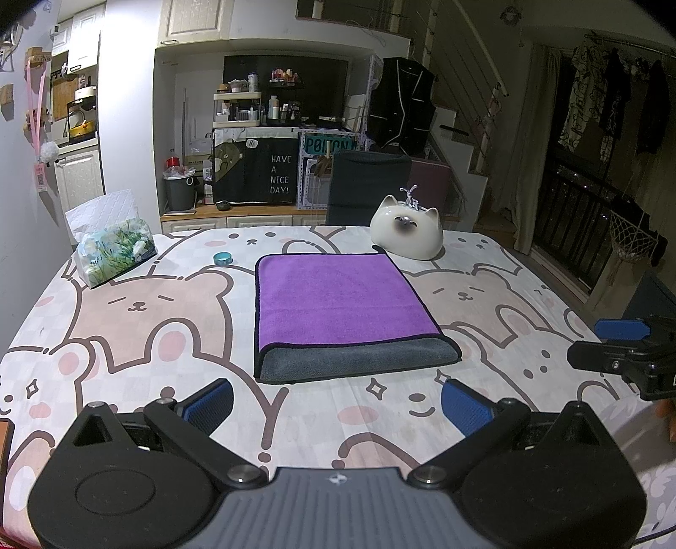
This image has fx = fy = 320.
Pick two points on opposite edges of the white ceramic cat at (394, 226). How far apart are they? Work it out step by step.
True span ~ 17.1 cm
Opposite edges: (369, 231), (440, 219)
Apparent span = sqrt((440 - 369)**2 + (231 - 219)**2) = 72 px
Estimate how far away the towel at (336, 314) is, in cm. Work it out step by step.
True span ~ 29.9 cm
Opposite edges: (255, 320), (428, 309)
Apparent span = sqrt((428 - 255)**2 + (320 - 309)**2) = 173 px
Depth = focal length * true span / apparent span = 320 * 29.9 / 173 = 55.3 cm
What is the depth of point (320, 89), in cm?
204.4
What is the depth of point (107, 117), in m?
1.409
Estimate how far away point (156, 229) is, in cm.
203.7
